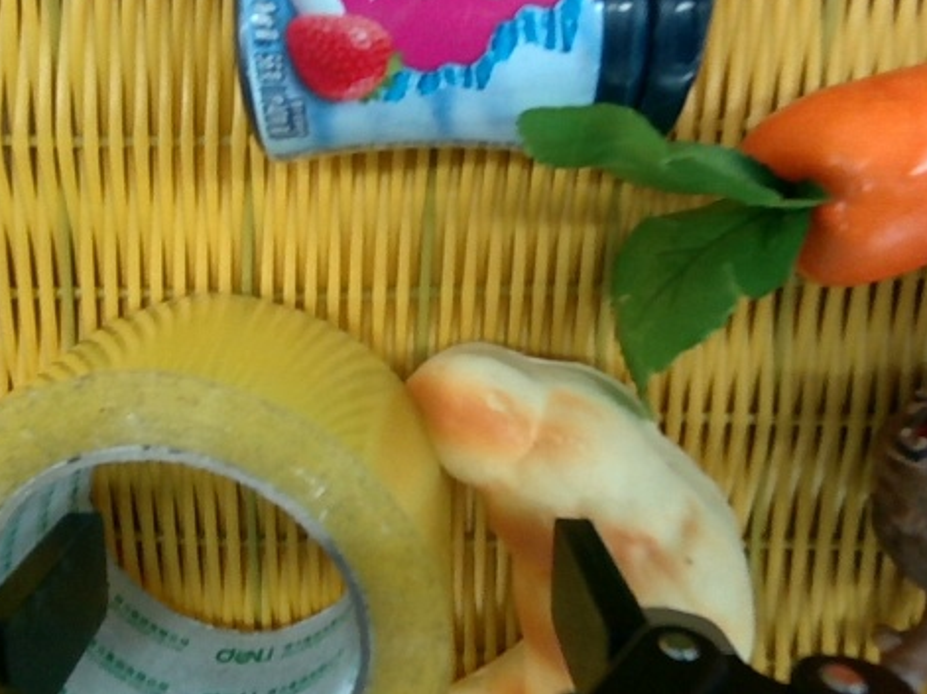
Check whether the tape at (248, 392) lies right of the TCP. no
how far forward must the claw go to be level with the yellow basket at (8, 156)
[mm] 33
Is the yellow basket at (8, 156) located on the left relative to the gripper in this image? yes
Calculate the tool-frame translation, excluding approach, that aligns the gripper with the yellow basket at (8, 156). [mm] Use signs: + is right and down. (-82, -82)
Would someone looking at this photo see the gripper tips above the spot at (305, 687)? yes
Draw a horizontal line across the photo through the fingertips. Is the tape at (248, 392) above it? yes
